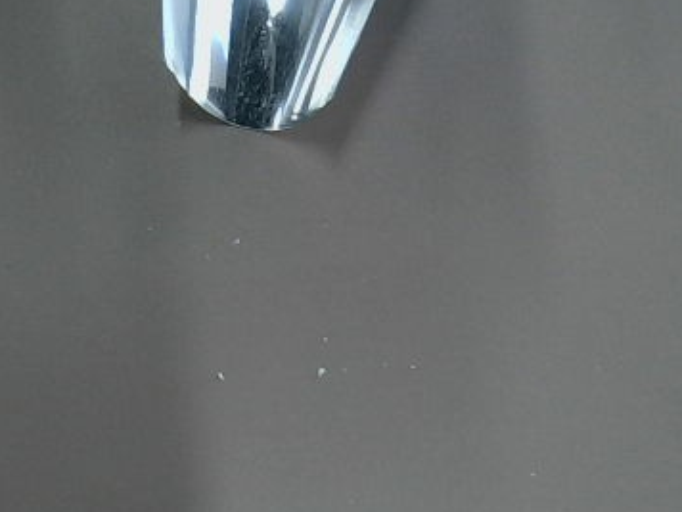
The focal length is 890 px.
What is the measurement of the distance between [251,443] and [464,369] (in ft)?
0.296

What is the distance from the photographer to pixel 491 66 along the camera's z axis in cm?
36.7

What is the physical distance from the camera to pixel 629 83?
367 mm

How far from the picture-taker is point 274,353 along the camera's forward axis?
0.354 metres

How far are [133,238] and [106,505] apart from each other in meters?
0.109

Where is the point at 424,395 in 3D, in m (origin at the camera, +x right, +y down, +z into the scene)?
(0.033, 0.056, 0.354)

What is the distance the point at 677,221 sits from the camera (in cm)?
36.2

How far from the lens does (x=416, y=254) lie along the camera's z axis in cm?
35.9

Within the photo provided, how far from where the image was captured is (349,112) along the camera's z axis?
36.4 centimetres

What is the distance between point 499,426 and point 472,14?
0.540 feet

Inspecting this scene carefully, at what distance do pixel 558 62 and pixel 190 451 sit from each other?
0.214m

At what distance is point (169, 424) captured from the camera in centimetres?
35.1

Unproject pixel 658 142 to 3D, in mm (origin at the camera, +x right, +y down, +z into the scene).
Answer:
(124, -44, 364)

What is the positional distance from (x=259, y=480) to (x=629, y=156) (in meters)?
0.195

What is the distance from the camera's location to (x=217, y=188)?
360 mm

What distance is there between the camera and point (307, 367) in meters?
0.354

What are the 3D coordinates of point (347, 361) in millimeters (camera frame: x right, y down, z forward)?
(3, 42, 354)

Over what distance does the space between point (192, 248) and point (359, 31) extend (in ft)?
0.346
